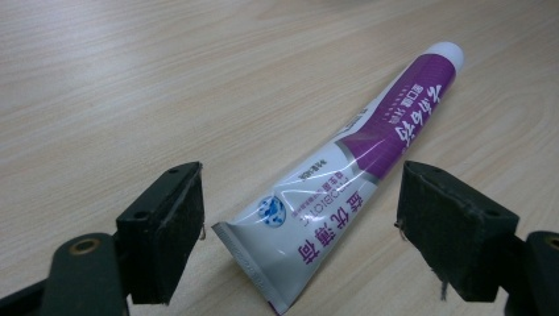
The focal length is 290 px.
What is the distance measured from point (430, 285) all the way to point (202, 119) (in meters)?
0.145

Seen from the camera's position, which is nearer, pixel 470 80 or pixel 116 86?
pixel 116 86

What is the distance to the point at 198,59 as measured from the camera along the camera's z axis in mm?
197

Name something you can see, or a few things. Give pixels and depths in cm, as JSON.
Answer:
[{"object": "tube", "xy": [343, 178], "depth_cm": 12.7}]

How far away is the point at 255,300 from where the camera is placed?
0.384 ft

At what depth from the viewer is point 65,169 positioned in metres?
0.140

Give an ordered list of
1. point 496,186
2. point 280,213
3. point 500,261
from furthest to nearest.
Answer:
point 496,186
point 280,213
point 500,261

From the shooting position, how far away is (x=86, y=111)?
162 mm

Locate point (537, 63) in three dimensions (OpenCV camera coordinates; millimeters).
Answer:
(220, -81, 243)

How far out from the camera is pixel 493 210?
0.212ft

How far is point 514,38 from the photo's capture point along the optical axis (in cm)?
26.4

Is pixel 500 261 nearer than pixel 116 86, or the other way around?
pixel 500 261

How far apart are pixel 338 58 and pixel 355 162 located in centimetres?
11.4

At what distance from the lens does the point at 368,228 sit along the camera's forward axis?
0.140 meters

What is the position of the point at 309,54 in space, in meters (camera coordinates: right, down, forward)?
(0.022, -0.078, 0.215)

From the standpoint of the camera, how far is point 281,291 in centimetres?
11.4

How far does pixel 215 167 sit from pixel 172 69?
8.4 centimetres

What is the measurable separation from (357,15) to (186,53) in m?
0.157
